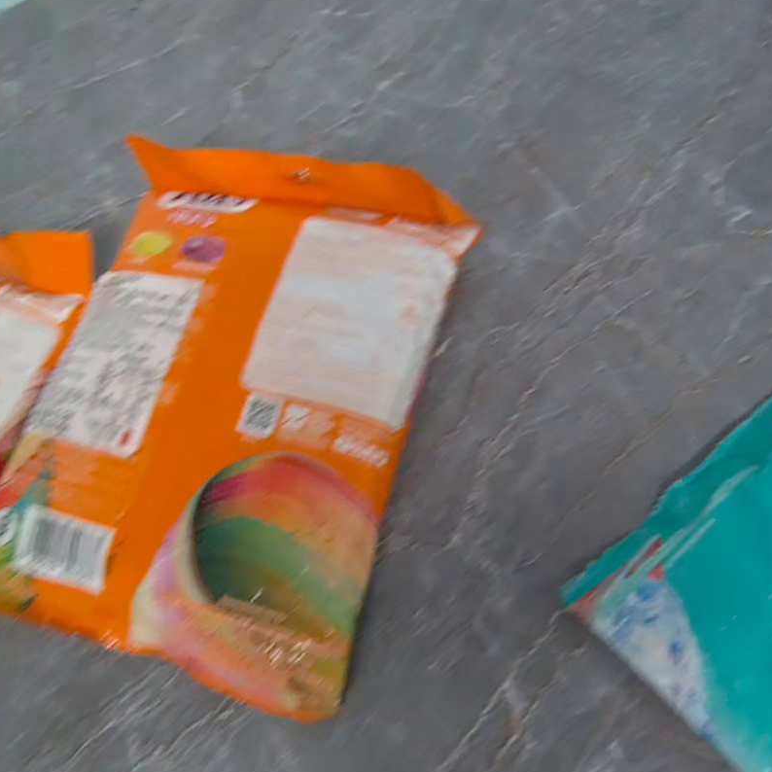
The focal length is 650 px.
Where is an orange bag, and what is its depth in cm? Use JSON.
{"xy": [180, 534], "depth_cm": 19.9}
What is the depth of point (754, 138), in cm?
24.2
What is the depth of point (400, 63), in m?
0.28
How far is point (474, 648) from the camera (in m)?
0.20
